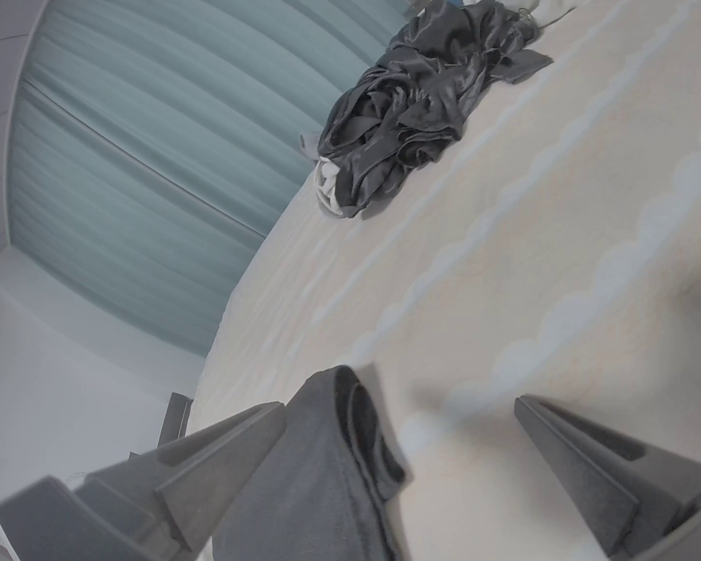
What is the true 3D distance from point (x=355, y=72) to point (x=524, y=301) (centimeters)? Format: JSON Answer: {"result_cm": 149.5}
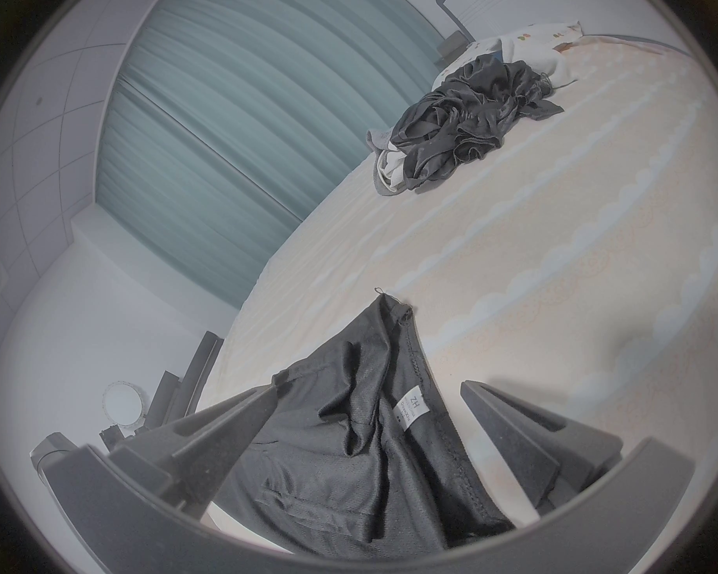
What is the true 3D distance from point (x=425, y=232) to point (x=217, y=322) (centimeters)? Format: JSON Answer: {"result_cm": 272.4}
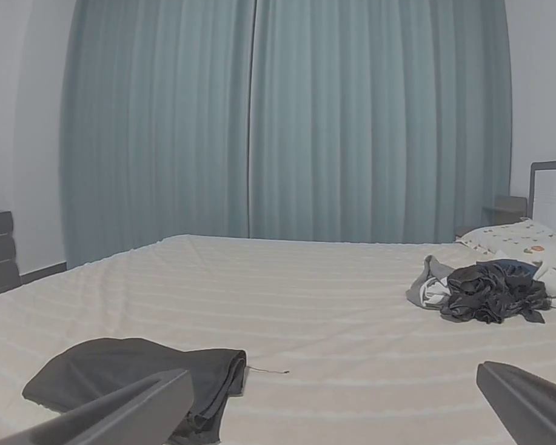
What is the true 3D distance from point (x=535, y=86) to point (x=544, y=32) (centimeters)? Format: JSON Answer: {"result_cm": 31.4}
